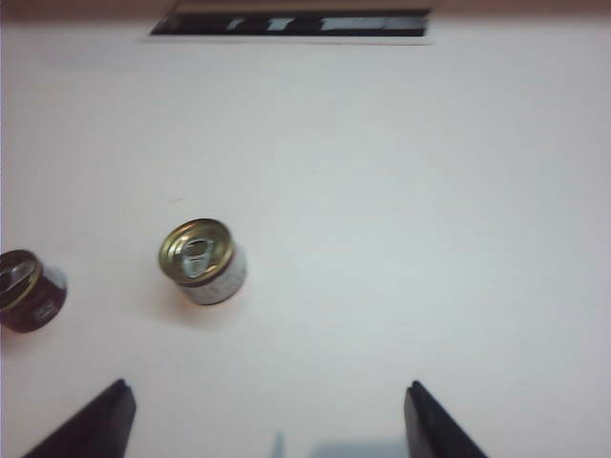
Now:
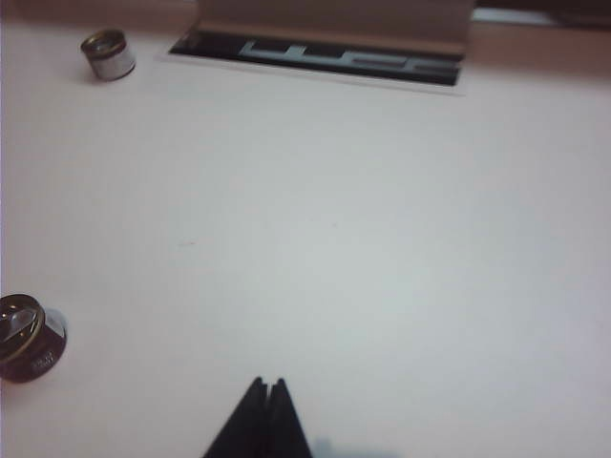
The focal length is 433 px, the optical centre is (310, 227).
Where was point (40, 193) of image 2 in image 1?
[35, 170]
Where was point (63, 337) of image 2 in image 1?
[63, 289]
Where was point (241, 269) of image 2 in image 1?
[224, 218]
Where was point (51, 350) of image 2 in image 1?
[51, 300]
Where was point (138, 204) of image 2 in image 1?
[127, 171]
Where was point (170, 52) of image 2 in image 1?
[151, 33]
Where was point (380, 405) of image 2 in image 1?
[355, 321]
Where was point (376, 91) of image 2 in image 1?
[348, 49]
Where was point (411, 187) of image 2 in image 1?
[383, 131]
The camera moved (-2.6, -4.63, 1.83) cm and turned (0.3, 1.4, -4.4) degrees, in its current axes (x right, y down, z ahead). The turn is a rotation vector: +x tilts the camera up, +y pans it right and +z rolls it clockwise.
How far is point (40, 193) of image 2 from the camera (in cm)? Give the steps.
In image 1: (35, 170)
Lens distortion: small
Without the rotation = (35, 170) rotated by (-0.3, -1.4, 4.4) degrees = (25, 150)
Parallax in y = 150 - 193 = -43 px
Pixels from centre = 150 - 227 = -77 px
Depth = (focal length * move down - pixels from centre * move ahead) / parallax = (433 * (-4.63) - (-77) * 1.83) / (-43) = (-2004.79 - (-140.91)) / (-43) = -1863.88 / (-43) = 43.3 cm
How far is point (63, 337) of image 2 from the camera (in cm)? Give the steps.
In image 1: (63, 289)
Lens distortion: small
Without the rotation = (63, 289) rotated by (-0.3, -1.4, 4.4) degrees = (44, 272)
Parallax in y = 272 - 337 = -65 px
Pixels from centre = 272 - 227 = 45 px
Depth = (focal length * move down - pixels from centre * move ahead) / parallax = (433 * (-4.63) - 45 * 1.83) / (-65) = (-2004.79 - 82.35) / (-65) = -2087.14 / (-65) = 32.1 cm
